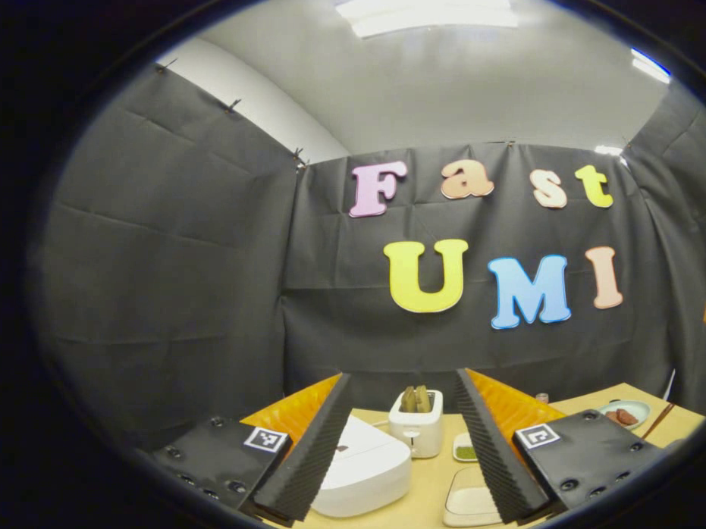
Is it the surface at [337, 104] or the surface at [483, 433] that's closer to the camera? Tell me briefly.
The closer one is the surface at [483, 433].
Give me the range from the camera to the surface at [453, 134]. A rough figure will do. Tell me briefly.
It's 2302 millimeters away.
I want to know how far the surface at [547, 356] is from the camera. A rough figure will do. Tell me briefly.
About 674 millimeters from the camera.
What's the z-distance of the surface at [595, 211] from the camera? A rough figure will do. Tell me briefly.
About 701 millimeters.
does the surface at [371, 324] sit further than 1400 millimeters away from the lens
Return a boolean.
False
Depth to the surface at [336, 336], please. A rough figure will do. Tell me briefly.
About 1050 millimeters from the camera.
How long would a straight line from the surface at [336, 336] to the surface at [483, 433] be? A rough figure will do. Tell me briefly.
Straight line: 1032 millimeters.
